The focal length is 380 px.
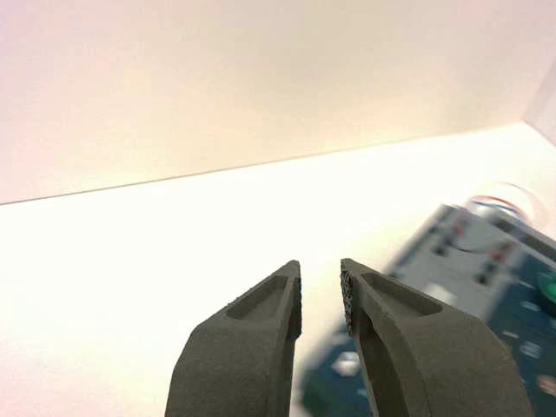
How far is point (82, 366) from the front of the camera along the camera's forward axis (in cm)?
42.1

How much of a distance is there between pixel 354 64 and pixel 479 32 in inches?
8.61

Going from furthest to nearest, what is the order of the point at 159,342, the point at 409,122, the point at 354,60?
the point at 409,122
the point at 354,60
the point at 159,342

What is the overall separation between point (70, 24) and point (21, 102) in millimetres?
124

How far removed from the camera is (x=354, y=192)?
0.64m

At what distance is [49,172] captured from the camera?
0.56 m

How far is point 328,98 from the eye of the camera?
601 mm

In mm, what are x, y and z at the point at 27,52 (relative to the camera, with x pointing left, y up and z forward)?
(286, 179, 443)

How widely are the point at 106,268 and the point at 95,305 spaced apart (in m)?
0.05

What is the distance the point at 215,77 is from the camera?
1.723 feet

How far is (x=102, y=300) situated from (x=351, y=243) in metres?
0.34

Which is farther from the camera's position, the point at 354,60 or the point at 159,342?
the point at 354,60

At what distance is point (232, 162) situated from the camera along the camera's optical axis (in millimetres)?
640

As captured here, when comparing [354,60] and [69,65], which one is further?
[354,60]

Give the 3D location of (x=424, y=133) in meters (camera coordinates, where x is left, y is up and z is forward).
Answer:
(-0.286, 0.147, 0.721)

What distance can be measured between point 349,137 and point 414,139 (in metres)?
0.15

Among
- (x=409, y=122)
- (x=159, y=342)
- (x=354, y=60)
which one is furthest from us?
(x=409, y=122)

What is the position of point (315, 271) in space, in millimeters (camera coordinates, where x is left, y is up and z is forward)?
(-53, -87, 520)

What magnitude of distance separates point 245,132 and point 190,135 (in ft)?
0.28

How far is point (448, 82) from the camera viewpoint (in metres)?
0.65

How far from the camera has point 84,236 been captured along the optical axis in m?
0.54

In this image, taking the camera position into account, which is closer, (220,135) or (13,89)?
(13,89)

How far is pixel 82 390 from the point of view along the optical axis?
1.322ft
